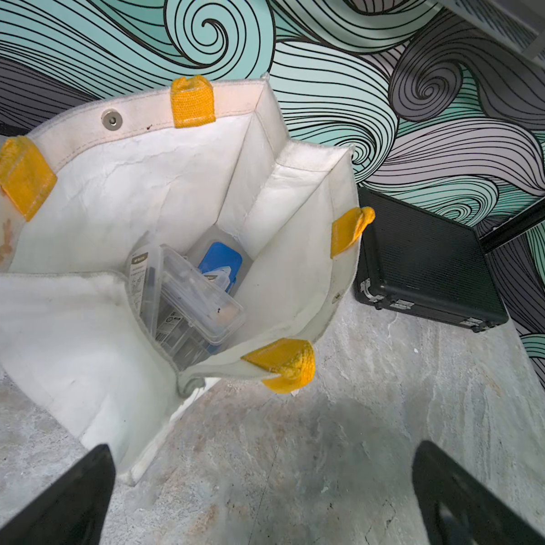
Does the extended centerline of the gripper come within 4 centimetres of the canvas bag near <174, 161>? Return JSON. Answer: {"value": false}
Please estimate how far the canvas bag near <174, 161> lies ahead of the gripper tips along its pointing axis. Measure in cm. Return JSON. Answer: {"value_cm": 24.7}
